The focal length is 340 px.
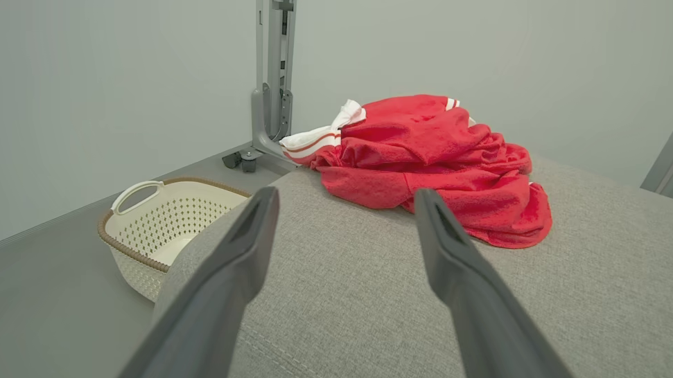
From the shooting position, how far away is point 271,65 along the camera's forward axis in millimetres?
1010

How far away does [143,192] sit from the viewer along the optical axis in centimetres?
80.6

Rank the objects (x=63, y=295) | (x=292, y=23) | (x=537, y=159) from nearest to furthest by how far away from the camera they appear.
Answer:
1. (x=537, y=159)
2. (x=63, y=295)
3. (x=292, y=23)

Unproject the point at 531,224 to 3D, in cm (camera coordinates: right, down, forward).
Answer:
(17.8, 3.2, 30.7)

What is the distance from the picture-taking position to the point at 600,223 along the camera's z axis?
0.351 meters

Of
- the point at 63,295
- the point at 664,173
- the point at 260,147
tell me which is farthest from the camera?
the point at 260,147

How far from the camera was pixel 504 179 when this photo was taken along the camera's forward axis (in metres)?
0.347

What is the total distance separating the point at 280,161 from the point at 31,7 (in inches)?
26.76

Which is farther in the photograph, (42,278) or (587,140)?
(587,140)

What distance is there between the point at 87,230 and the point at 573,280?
860 mm

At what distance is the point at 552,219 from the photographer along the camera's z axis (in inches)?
13.69

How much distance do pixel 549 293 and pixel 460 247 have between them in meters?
0.245

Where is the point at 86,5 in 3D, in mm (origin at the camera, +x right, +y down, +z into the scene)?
(-450, -331, 583)

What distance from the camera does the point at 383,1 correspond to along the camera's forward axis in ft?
2.745

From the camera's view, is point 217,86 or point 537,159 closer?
point 537,159

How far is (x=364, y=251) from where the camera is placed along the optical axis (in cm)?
29.6

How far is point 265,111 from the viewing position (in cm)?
107.7

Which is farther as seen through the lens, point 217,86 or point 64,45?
point 217,86

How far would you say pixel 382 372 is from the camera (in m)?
0.224

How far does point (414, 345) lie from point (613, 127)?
760mm

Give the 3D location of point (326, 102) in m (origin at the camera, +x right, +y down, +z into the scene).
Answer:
(-0.029, -0.268, 1.043)

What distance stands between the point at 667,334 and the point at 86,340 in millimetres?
711

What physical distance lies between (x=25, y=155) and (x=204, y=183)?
1.047ft
